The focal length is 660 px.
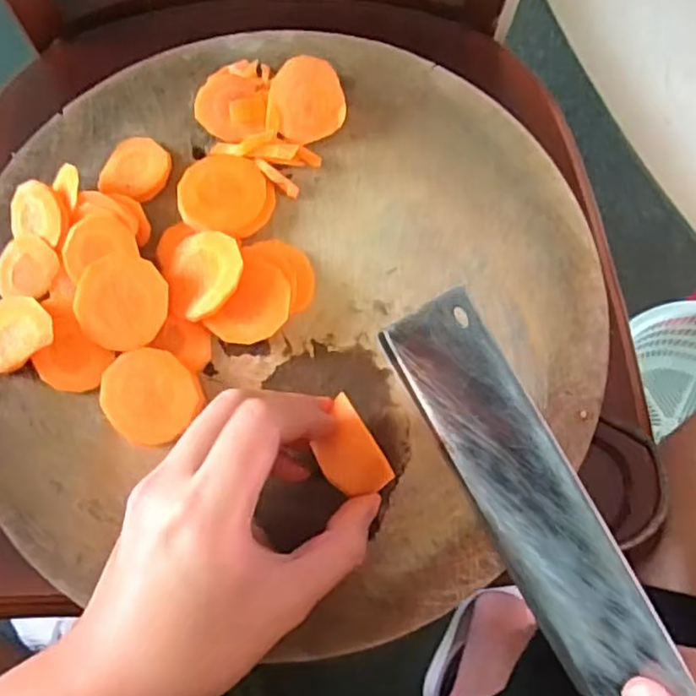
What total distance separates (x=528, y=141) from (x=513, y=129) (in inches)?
0.43

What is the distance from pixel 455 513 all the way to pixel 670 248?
728 millimetres

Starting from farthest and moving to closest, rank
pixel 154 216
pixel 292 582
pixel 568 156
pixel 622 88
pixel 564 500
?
pixel 622 88 > pixel 568 156 > pixel 154 216 > pixel 292 582 > pixel 564 500

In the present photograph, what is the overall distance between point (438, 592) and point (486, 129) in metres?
0.256

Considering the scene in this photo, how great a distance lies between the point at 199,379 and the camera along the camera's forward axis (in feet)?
1.121

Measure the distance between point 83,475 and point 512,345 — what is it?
0.227 meters

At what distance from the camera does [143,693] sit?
246 mm

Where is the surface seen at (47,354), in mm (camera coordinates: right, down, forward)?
(-153, 3, 337)

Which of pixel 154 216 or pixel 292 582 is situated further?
pixel 154 216

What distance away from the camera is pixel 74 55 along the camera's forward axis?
468 mm

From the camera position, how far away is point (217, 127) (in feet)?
1.234

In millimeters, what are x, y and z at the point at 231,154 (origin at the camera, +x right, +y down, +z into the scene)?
(-66, -108, 371)

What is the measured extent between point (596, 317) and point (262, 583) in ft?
0.727

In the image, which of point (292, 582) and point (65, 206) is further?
point (65, 206)

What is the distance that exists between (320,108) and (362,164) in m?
0.039

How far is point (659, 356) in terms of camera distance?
792 mm

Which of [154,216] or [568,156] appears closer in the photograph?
[154,216]

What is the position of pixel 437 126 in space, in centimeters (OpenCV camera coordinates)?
(5.2, -12.8, 38.3)

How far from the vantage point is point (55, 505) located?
0.321 m

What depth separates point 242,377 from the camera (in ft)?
1.133

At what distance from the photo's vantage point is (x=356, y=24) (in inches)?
19.04

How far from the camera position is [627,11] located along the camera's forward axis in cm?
113.2

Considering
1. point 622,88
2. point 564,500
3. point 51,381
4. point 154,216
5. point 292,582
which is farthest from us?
point 622,88
